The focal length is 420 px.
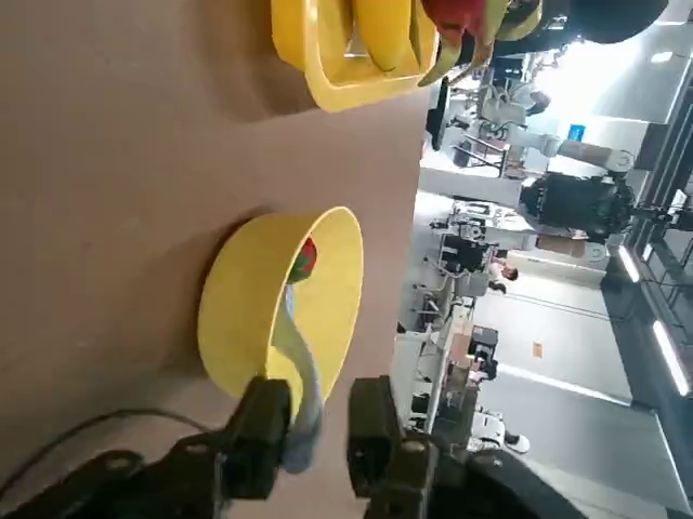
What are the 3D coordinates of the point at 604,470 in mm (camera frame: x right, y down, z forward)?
(2879, 2343, 4688)

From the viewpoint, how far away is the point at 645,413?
5298 millimetres

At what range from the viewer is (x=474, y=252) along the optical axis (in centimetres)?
556.7

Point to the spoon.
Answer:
(293, 336)

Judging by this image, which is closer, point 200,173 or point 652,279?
point 200,173

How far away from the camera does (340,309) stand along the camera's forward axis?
0.272 meters

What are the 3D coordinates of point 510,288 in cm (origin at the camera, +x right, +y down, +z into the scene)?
(278.2, 42.0, 723.9)

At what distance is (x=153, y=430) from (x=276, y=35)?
19.1cm

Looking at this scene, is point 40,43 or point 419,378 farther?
point 419,378

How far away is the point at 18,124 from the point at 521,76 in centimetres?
564.8

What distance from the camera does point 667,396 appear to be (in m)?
5.099

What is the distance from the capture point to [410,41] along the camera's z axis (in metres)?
0.282

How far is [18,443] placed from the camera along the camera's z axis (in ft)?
0.425

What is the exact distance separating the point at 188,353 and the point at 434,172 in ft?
6.951

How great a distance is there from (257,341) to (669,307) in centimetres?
679.8

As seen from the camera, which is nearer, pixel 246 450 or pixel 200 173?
pixel 246 450

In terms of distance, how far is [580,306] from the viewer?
6823mm

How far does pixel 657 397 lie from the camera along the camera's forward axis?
5321mm
